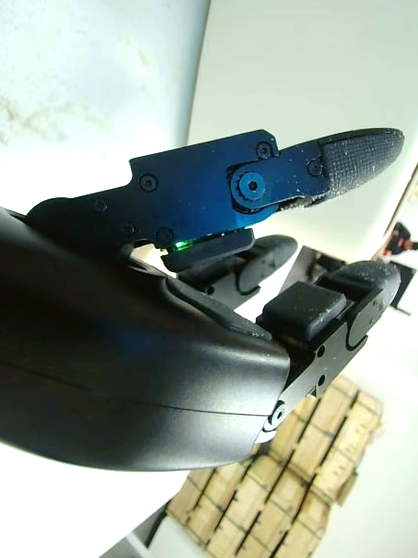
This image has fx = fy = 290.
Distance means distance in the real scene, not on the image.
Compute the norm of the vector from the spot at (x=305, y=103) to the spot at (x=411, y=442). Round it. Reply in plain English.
Measured point to point, the spot at (x=305, y=103) and the spot at (x=411, y=442) are 3.6 m apart.

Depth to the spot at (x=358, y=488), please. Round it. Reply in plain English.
Along the camera's viewing axis, the spot at (x=358, y=488) is 2.8 m out.

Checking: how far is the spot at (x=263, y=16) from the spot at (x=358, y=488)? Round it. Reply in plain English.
Measured point to point, the spot at (x=263, y=16) and the spot at (x=358, y=488) are 3.7 m apart.

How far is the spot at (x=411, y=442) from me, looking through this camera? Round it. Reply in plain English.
The depth of the spot at (x=411, y=442) is 2.7 m.

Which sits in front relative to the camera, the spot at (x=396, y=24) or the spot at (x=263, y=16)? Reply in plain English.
Looking at the spot at (x=396, y=24) and the spot at (x=263, y=16), what sits nearer the lens is the spot at (x=396, y=24).

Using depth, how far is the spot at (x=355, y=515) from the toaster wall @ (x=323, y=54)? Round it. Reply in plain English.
A string stretched from the spot at (x=355, y=515) to the toaster wall @ (x=323, y=54) would measure 3.8 m.

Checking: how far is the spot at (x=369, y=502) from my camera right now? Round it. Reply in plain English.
The distance from the camera to the spot at (x=369, y=502) is 2.7 m.

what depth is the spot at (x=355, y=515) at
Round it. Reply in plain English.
The depth of the spot at (x=355, y=515) is 2.8 m.

